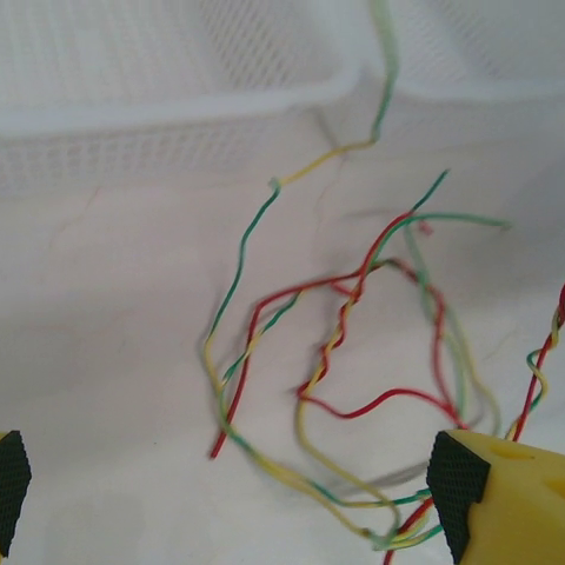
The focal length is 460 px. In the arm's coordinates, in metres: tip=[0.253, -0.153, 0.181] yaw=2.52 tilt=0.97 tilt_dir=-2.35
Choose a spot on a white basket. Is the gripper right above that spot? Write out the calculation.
White basket: pixel (35, 94)
Going straight down, the gripper lands at: (155, 504)
Gap right in the picture: about -0.104 m
Gap up in the picture: about 0.269 m
Picture right, in the arm's axes = (cos(yaw), sin(yaw)) = (cos(2.52), sin(2.52)) = (-0.813, 0.582)
Picture up, in the arm's axes = (-sin(yaw), cos(yaw)) = (-0.582, -0.813)
Move = gap right * picture right + gap up * picture up = -0.104 * (-0.813, 0.582) + 0.269 * (-0.582, -0.813) = (-0.072, -0.279) m
Target = tip + move = (0.253, -0.153) + (-0.072, -0.279) = (0.181, -0.432) m
Length of the move = sqrt((-0.072)^2 + (-0.279)^2) = 0.288 m
Lined up (within 0.02 m)? 0.288 >= 0.02, so no
